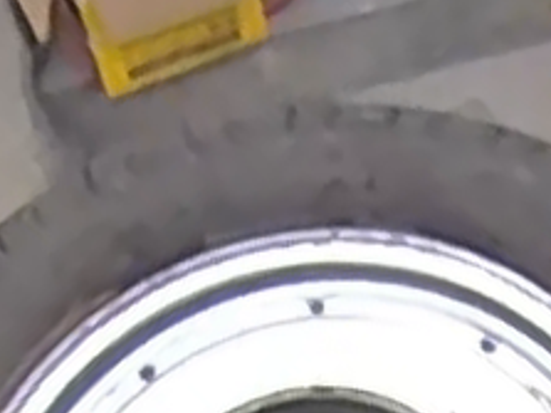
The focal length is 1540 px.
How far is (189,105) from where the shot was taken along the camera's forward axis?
1.799 metres

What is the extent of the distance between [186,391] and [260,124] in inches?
4.31

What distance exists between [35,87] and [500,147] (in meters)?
1.208

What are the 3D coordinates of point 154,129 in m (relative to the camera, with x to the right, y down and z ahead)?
(-0.138, -0.089, 1.812)

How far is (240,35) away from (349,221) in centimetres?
115.0

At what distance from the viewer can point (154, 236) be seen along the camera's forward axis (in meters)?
0.603

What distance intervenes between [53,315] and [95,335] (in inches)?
0.67

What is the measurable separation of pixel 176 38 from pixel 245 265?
3.681 ft

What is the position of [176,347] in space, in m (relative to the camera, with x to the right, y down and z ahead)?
(-0.037, 0.053, 0.600)

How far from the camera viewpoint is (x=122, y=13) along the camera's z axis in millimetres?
1616

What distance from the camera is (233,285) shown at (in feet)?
1.975

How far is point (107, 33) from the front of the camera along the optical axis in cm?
163.3

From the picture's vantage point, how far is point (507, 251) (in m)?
0.585

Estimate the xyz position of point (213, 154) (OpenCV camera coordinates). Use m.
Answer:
(-0.024, -0.021, 0.615)

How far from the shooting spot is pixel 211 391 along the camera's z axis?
592 mm

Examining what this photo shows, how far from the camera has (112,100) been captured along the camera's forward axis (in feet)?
5.781

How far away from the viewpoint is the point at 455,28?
6.037 ft

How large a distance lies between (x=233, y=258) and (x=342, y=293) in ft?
0.143
